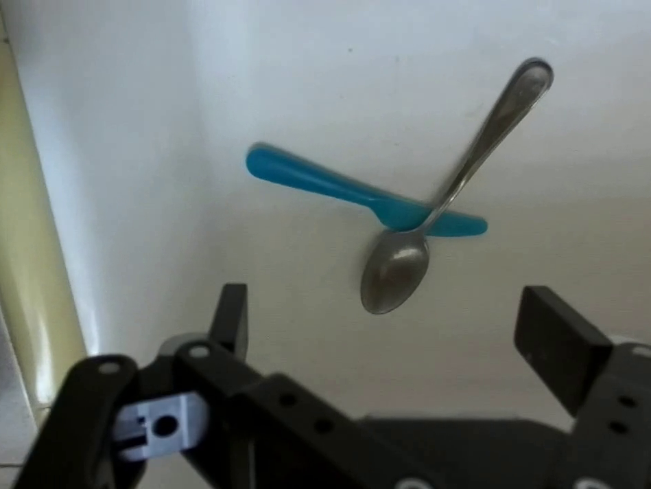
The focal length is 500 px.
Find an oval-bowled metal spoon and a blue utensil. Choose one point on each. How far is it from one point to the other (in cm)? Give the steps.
Oval-bowled metal spoon: at (395, 270), depth: about 36.0 cm
Blue utensil: at (282, 169), depth: about 34.4 cm
Offset across the image: about 10.6 cm
Depth offset = 36.0 - 34.4 = 1.6 cm
Distance = sqrt(offset across the image^2 + depth offset^2) = sqrt(10.6^2 + 1.6^2) = 10.7 cm
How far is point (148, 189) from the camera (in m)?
0.26
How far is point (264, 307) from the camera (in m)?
0.39
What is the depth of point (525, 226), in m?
0.35
